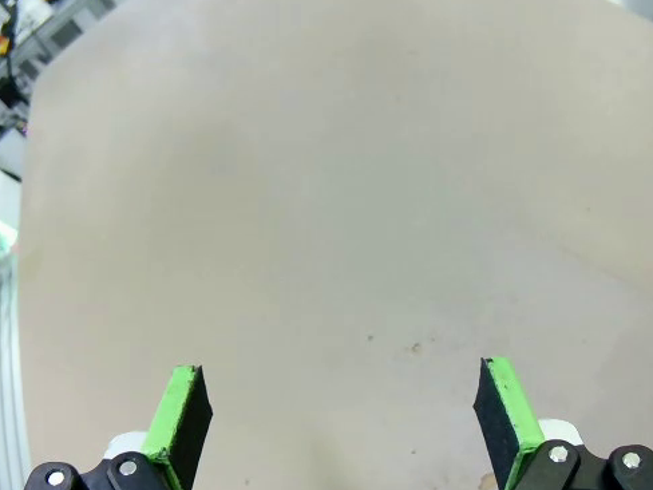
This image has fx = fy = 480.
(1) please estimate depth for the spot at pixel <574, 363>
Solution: 210mm
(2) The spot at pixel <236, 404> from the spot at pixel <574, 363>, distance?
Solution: 186mm
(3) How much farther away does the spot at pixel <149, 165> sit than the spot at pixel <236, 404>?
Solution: 171mm
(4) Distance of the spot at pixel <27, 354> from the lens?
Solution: 372mm
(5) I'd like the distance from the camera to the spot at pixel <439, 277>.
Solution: 264mm
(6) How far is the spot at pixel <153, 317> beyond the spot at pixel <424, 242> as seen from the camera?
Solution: 53mm
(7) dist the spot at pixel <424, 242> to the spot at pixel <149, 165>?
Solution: 288mm
